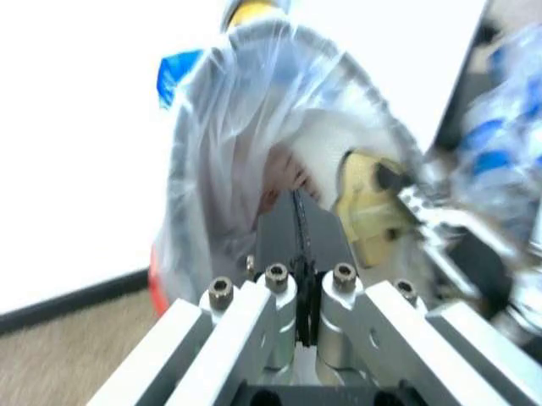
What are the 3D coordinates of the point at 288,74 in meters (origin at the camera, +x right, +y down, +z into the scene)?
(0.014, -0.074, 0.207)

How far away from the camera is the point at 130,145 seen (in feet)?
1.528

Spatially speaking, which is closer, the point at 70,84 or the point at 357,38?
the point at 70,84

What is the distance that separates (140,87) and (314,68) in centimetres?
32.1

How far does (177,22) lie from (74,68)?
15.4 centimetres

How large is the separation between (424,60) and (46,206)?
766 millimetres

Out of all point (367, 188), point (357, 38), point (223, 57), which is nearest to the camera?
point (223, 57)

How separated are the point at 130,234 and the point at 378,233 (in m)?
0.493

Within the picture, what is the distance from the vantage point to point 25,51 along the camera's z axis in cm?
35.5

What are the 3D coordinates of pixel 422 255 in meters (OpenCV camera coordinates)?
(0.131, 0.033, 0.236)

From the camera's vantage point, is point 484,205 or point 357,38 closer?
point 357,38

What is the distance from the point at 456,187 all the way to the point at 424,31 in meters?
0.471

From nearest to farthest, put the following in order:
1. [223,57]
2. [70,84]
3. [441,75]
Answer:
[223,57], [70,84], [441,75]

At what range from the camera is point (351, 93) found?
23.9cm

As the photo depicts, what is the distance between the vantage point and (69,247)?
530 millimetres

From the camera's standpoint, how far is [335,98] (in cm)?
23.7

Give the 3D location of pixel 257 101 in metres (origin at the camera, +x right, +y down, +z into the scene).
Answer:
(-0.009, -0.056, 0.198)

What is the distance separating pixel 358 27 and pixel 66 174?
542 millimetres

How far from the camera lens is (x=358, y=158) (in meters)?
0.268

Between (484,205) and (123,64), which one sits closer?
(123,64)

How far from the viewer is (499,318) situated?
0.201 meters

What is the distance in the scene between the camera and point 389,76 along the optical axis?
0.573m

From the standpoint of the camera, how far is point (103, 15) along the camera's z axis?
1.190 feet
